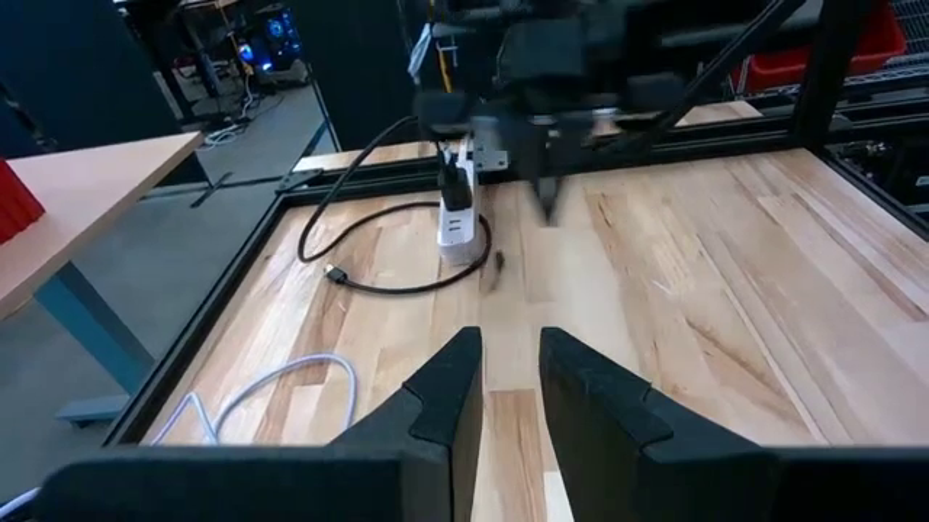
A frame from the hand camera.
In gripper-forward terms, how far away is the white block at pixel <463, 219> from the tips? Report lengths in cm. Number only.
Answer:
41.2
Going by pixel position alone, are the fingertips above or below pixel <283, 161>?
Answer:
below
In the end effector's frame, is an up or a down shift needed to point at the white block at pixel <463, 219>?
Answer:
down
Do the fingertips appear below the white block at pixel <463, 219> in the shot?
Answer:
yes
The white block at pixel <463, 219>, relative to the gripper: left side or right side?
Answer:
left
